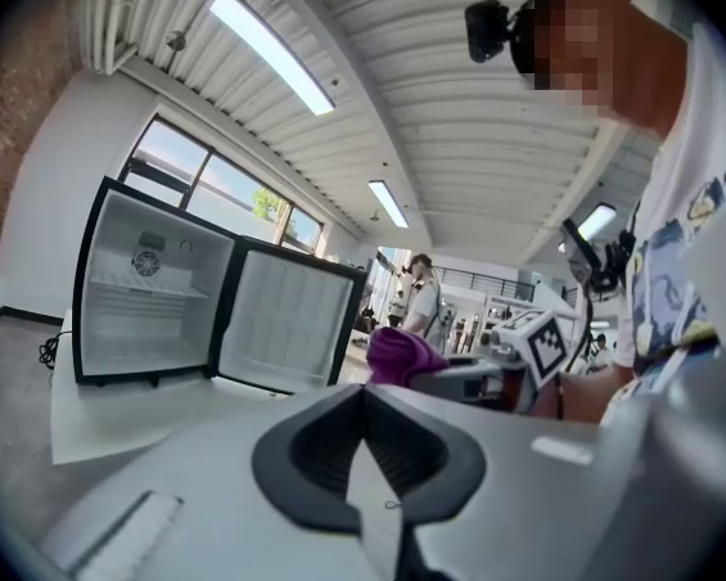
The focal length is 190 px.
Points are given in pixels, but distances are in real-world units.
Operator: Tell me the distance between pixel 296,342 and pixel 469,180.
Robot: 2493 millimeters
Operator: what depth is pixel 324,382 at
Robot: 549 millimeters
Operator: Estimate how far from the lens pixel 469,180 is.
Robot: 1943 millimeters
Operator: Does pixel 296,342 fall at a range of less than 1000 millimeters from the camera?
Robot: yes
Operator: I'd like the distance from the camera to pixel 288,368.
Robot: 530 millimeters
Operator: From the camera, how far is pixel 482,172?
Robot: 1740 millimeters
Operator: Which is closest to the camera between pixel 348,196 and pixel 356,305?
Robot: pixel 356,305
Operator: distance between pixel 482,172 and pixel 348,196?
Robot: 2154 millimeters
